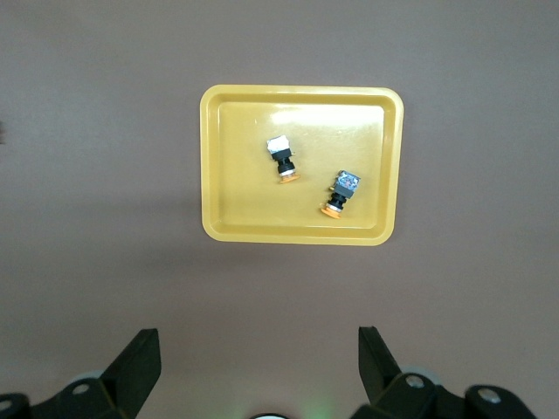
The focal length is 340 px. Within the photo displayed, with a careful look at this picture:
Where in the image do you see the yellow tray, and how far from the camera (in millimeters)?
(244,175), 598 millimeters

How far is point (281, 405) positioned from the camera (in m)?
0.676

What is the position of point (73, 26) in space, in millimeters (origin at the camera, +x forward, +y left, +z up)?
(562, 349, 310)

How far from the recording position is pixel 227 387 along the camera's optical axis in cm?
67.5

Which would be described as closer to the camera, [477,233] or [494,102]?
[494,102]

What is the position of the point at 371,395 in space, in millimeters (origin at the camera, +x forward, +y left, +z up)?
(128, -34, -71)

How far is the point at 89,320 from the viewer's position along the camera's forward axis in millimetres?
662

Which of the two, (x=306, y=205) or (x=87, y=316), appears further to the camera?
(x=87, y=316)

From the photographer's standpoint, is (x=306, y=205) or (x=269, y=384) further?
(x=269, y=384)

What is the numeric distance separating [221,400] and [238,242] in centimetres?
33.6

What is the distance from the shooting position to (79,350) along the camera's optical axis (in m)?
0.675

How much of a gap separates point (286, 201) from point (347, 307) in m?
0.231

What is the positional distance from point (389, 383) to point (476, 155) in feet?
1.868

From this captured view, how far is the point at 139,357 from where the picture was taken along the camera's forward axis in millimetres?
128

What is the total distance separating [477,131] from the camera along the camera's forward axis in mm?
565

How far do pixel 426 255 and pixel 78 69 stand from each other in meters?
0.693

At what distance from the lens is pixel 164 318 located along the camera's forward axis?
0.654m

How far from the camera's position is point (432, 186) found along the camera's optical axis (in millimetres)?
586
